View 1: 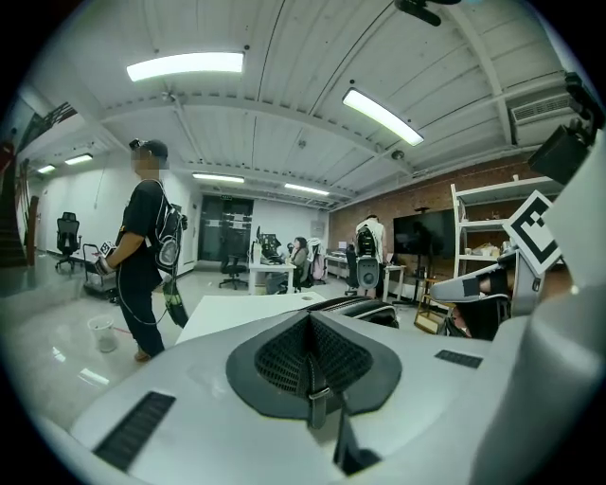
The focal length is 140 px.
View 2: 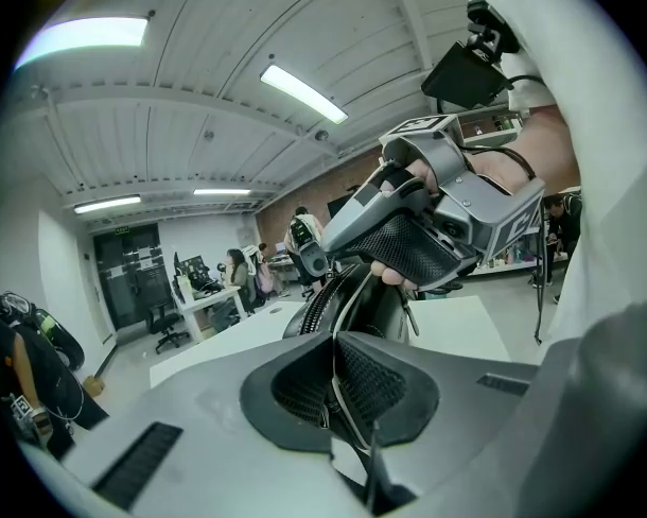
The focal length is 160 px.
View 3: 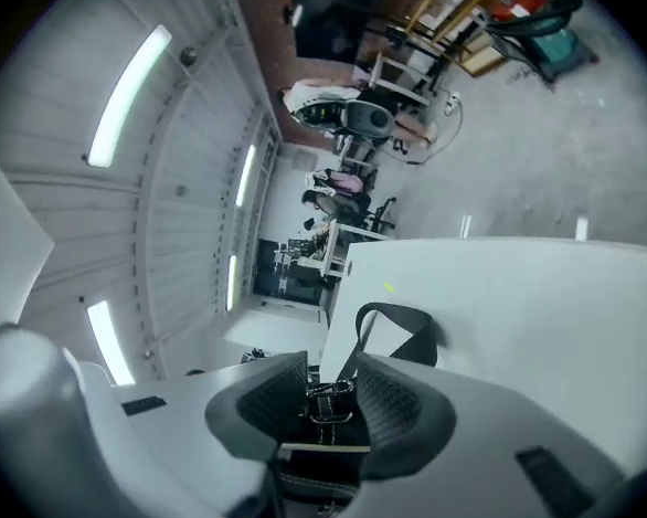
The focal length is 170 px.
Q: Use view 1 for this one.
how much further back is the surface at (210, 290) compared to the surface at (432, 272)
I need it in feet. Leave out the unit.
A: 1.4
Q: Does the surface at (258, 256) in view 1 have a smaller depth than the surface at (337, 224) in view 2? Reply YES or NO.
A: NO
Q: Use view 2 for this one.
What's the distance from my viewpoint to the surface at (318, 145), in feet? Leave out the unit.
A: 7.9
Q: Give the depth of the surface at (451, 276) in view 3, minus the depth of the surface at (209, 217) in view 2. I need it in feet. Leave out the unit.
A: -12.2
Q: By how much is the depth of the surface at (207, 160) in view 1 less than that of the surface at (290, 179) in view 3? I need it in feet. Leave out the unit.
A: 5.0
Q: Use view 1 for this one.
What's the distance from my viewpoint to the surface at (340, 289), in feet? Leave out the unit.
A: 11.1
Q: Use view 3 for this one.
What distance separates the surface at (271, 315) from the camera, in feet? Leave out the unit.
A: 13.4
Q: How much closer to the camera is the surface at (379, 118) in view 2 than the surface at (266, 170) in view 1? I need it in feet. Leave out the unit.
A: 3.9
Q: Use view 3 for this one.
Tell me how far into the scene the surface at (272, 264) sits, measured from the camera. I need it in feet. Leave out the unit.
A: 14.8
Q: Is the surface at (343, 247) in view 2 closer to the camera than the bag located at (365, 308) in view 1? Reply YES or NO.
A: YES
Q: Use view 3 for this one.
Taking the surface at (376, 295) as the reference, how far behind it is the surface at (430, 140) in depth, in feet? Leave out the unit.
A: 3.4
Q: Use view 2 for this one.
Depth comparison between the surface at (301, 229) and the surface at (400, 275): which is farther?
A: surface at (301, 229)
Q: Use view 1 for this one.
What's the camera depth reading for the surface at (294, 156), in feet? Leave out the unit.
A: 8.8
